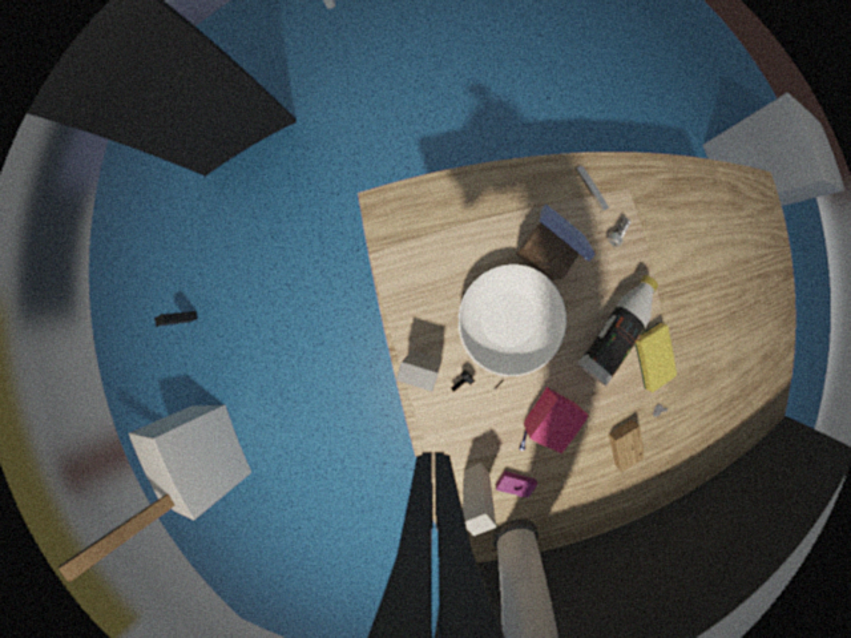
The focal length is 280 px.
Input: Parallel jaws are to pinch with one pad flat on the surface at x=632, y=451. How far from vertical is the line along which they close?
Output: 0 deg
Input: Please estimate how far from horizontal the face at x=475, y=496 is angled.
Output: 90 deg
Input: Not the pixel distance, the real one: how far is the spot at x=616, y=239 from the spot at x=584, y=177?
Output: 11 centimetres
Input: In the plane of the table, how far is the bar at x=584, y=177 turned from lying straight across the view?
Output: 60 deg
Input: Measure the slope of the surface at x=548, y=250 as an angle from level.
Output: 0 deg
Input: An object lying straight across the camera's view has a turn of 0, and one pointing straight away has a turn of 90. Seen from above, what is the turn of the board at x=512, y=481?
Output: 20 deg
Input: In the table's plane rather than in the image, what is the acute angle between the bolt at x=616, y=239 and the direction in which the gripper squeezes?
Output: 50 deg
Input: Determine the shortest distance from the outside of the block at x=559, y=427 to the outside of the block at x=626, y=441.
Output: 10 centimetres
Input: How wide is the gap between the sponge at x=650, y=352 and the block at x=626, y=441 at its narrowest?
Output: 6 centimetres
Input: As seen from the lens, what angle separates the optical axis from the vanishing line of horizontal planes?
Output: 82 deg
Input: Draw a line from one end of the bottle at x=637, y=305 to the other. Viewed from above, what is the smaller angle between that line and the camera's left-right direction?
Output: 54 deg
